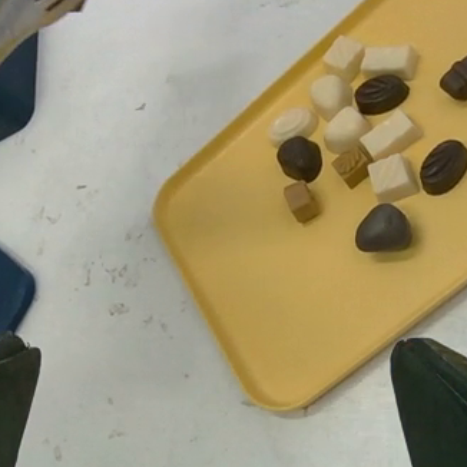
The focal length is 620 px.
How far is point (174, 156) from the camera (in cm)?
53.1
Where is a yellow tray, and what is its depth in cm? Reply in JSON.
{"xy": [305, 302], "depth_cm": 41.6}
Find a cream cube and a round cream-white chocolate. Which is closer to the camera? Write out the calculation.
Cream cube: pixel (394, 181), depth ≈ 39.4 cm
Round cream-white chocolate: pixel (297, 121), depth ≈ 45.4 cm
Compare the depths: 39.4 < 45.4
Closer to the camera: cream cube
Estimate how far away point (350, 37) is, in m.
0.45
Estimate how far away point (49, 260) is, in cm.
57.3
